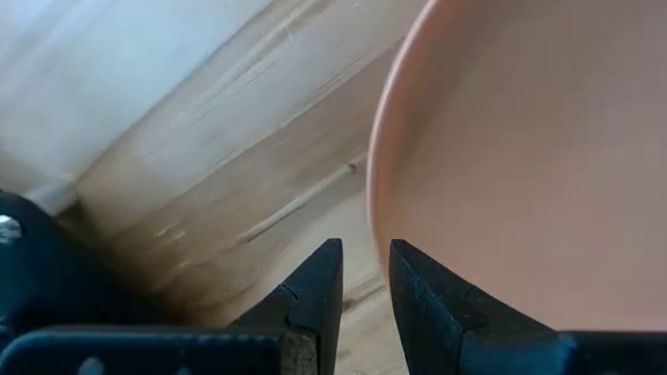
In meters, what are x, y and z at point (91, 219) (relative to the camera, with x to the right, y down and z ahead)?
(-0.095, 0.012, 0.143)

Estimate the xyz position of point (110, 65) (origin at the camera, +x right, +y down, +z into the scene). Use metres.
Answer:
(-0.073, -0.040, 0.121)

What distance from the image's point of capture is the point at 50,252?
127mm

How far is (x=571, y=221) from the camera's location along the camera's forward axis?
14.1 cm

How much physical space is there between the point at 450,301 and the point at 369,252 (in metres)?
0.082

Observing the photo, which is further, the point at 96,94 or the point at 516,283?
the point at 516,283

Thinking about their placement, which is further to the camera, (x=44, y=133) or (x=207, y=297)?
(x=207, y=297)

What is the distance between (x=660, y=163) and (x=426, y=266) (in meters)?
0.113

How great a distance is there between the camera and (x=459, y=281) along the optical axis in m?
0.078

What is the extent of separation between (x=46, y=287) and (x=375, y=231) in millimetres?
118

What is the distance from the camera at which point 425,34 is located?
11.5 cm

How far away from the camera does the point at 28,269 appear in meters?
0.125

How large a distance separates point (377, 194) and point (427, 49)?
0.167ft

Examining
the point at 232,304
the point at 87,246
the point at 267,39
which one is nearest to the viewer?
the point at 267,39

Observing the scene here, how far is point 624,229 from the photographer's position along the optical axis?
0.143 meters

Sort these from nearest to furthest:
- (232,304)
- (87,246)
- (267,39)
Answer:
(267,39) < (87,246) < (232,304)

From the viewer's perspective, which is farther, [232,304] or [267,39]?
[232,304]

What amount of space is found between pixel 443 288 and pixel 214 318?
0.402 feet

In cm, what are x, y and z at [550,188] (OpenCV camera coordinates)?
(8.2, 0.0, 13.6)

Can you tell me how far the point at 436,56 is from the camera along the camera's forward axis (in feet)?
0.387

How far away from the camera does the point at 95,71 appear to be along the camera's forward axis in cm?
12.2

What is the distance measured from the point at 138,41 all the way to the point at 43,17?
0.029 m

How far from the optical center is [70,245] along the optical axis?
0.132 m
